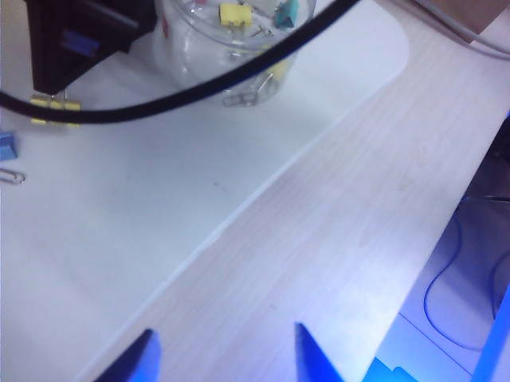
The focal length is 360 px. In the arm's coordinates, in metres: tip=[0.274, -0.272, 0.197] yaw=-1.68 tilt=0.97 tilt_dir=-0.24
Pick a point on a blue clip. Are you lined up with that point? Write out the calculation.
Blue clip: pixel (285, 16)
Spot straight below the gripper: (195, 355)
Error right in the picture ≈ 0.046 m
Error up in the picture ≈ 0.259 m
Picture right, in the arm's axes = (cos(yaw), sin(yaw)) = (cos(-1.68), sin(-1.68)) = (-0.109, -0.994)
Picture up, in the arm's axes = (-sin(yaw), cos(yaw)) = (0.994, -0.109)
Move = error right · picture right + error up · picture up = 0.046 · (-0.109, -0.994) + 0.259 · (0.994, -0.109) = (0.252, -0.074) m
Target = tip + move = (0.274, -0.272) + (0.252, -0.074) = (0.526, -0.346) m
Distance to move = √(0.252² + (-0.074)²) = 0.263 m
Lined up (within 0.02 m)? 0.263 ≥ 0.02, so no
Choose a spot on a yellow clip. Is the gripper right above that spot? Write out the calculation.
Yellow clip: pixel (236, 15)
Spot straight below the gripper: (195, 355)
Error right in the picture ≈ 0.005 m
Error up in the picture ≈ 0.251 m
Picture right, in the arm's axes = (cos(yaw), sin(yaw)) = (cos(-1.68), sin(-1.68)) = (-0.109, -0.994)
Picture up, in the arm's axes = (-sin(yaw), cos(yaw)) = (0.994, -0.109)
Move = error right · picture right + error up · picture up = 0.005 · (-0.109, -0.994) + 0.251 · (0.994, -0.109) = (0.249, -0.032) m
Target = tip + move = (0.274, -0.272) + (0.249, -0.032) = (0.523, -0.304) m
Distance to move = √(0.249² + (-0.032)²) = 0.251 m
Lined up (within 0.02 m)? 0.251 ≥ 0.02, so no
